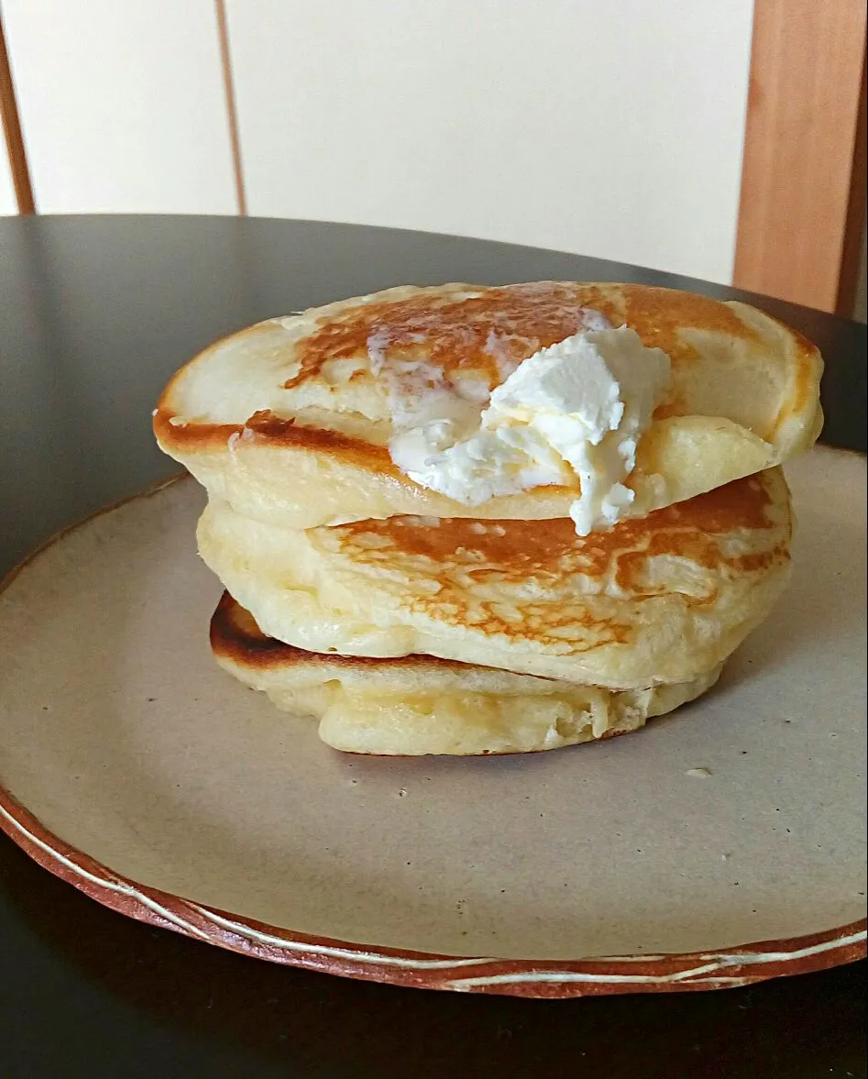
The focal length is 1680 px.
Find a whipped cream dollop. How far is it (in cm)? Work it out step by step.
Location: (535, 423)
Opposite edges: (390, 445), (658, 401)
Apparent size = √((658 - 390)² + (445 - 401)²) = 272 px
True size ≈ 4.4 cm
Depth = focal length · true size / apparent size = 1680 · 4.4 / 272 = 27.2 cm
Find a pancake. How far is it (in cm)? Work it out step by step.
Location: (462, 346)
Opposite edges: (154, 416), (818, 373)
Apparent size = √((818 - 154)² + (416 - 373)²) = 665 px
True size ≈ 11.5 cm
Depth = focal length · true size / apparent size = 1680 · 11.5 / 665 = 29.1 cm
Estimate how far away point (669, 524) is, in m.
0.29
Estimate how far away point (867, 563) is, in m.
0.35
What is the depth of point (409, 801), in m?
0.28
